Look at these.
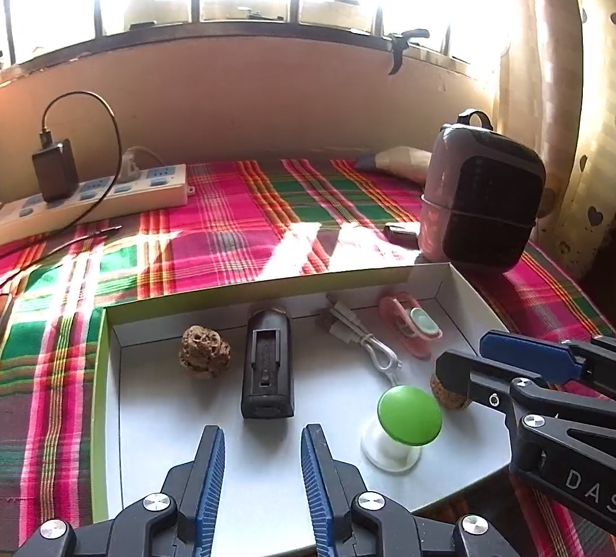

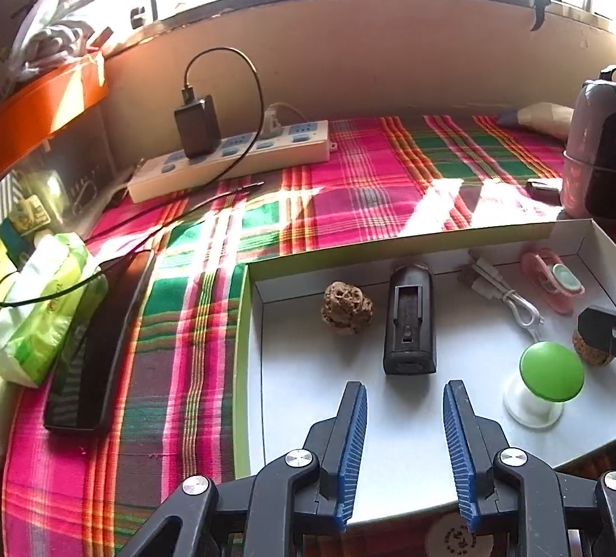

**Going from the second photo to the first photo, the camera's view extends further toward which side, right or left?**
right

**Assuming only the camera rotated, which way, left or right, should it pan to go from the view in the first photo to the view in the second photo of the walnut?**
left

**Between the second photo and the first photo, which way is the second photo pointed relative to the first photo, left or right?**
left

